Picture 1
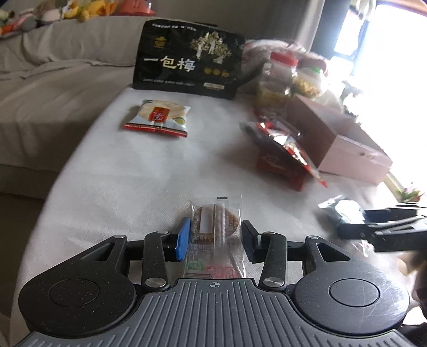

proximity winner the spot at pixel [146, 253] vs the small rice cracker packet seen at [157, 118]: The spot at pixel [146, 253]
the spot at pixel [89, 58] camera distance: 75.2cm
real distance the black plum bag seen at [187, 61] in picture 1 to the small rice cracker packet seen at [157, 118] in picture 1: 20.5cm
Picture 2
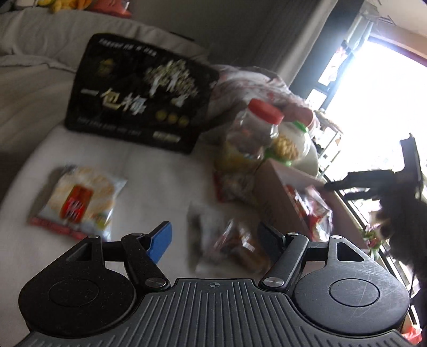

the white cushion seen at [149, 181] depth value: 26.8cm
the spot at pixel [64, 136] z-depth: 24.3cm
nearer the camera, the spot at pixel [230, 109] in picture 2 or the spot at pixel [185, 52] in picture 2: The spot at pixel [230, 109] in picture 2
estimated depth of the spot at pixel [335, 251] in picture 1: 7.7cm
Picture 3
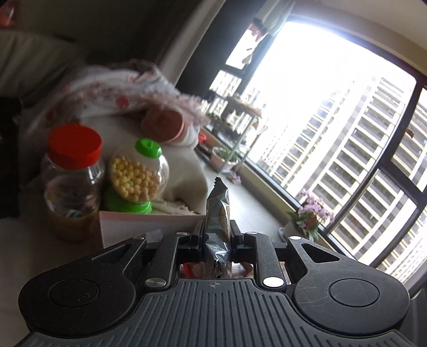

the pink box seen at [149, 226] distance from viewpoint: 26.0cm
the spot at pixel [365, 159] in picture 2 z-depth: 202.6cm
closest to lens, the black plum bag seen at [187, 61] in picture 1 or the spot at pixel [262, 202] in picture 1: The spot at pixel [262, 202] in picture 1
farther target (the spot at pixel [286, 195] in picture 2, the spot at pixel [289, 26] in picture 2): The spot at pixel [289, 26] in picture 2
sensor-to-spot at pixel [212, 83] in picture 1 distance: 41.4cm
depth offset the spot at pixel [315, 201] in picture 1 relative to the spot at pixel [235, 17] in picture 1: -68.1cm
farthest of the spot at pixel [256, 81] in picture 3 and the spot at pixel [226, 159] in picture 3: The spot at pixel [256, 81] in picture 3
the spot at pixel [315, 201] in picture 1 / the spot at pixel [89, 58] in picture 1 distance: 113.3cm
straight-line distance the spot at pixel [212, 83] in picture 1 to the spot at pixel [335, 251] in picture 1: 41.9cm
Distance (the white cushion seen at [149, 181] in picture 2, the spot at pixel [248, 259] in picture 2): 16.7cm
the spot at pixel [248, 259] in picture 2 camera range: 22.4cm
